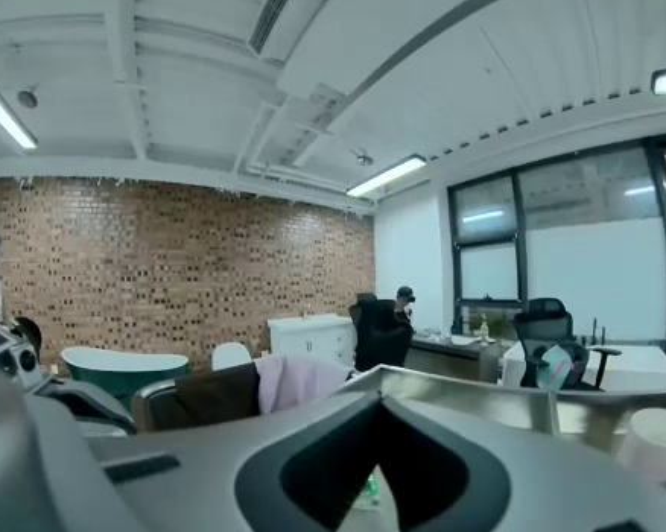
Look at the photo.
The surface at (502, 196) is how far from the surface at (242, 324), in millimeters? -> 3746 millimeters
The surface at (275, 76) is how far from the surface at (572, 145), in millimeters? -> 3042 millimeters
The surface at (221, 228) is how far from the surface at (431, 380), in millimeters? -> 3068 millimeters
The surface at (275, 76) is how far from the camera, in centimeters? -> 166.4 centimeters
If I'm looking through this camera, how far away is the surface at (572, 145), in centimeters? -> 150.9 centimeters
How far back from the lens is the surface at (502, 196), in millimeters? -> 2372 millimeters
